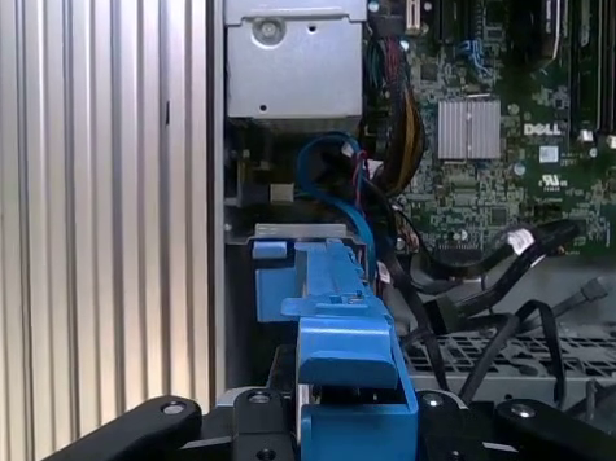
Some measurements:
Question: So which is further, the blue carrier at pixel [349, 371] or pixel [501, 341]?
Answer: Pixel [501, 341].

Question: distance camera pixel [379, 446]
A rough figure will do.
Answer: Approx. 10 centimetres.

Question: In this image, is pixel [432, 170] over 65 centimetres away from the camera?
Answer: Nope.

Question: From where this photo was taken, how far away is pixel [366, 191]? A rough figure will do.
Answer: Approx. 31 centimetres.

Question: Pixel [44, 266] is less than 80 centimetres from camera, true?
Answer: Yep.

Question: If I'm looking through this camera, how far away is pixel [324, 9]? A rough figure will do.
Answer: Approx. 23 centimetres.

